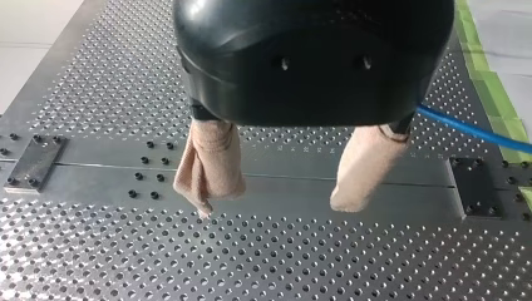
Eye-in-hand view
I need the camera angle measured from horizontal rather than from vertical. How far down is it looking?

about 50 degrees

